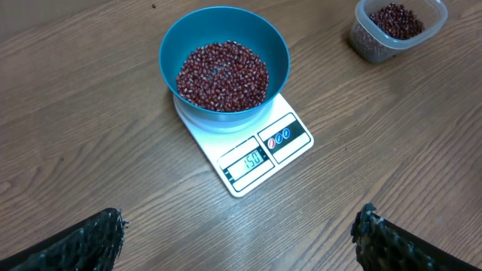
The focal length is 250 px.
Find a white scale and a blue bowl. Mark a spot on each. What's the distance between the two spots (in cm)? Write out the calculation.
White scale: at (250, 146), depth ≈ 35.6 cm
Blue bowl: at (215, 23), depth ≈ 35.4 cm
Offset in the image plane ≈ 18.6 cm
Depth offset = 35.6 − 35.4 = 0.2 cm
Total distance = √(offset in the image plane² + depth offset²) = √(18.6² + 0.2²) = 18.6 cm
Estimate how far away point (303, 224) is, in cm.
34.4
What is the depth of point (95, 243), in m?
0.08
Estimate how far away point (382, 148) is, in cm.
39.9
